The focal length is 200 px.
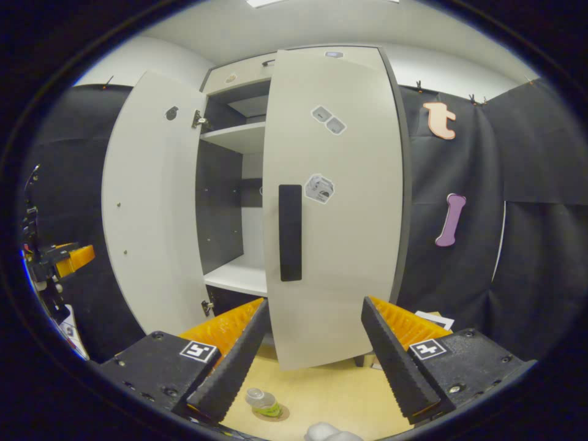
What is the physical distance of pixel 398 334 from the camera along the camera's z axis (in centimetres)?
8.2

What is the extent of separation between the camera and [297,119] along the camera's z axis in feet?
0.868

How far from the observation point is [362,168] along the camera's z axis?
29.8cm

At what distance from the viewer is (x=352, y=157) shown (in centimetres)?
29.2

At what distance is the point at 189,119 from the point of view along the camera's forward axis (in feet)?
1.233

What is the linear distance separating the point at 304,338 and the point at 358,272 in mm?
179

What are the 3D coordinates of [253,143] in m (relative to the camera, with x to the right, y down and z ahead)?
(-0.121, -0.254, 0.521)

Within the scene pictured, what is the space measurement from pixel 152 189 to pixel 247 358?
0.385 metres

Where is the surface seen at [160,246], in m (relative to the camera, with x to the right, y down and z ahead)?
(-0.287, 0.060, 0.346)

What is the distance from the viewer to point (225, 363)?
63 millimetres

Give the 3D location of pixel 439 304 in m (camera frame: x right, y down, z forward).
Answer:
(0.784, 0.522, 0.754)

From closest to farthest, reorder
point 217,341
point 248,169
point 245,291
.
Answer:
point 217,341, point 245,291, point 248,169

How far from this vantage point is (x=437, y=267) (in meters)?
0.754

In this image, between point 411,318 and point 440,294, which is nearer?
point 411,318

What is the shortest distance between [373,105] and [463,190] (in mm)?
764

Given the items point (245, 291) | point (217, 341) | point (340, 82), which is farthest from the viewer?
point (245, 291)

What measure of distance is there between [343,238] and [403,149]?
0.744ft

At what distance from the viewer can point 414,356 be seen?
55 millimetres

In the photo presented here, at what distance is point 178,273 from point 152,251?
10.1 cm

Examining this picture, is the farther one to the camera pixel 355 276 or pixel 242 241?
pixel 242 241

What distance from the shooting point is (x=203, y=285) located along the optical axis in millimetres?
479

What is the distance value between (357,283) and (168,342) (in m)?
0.317

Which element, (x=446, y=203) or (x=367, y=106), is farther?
(x=446, y=203)
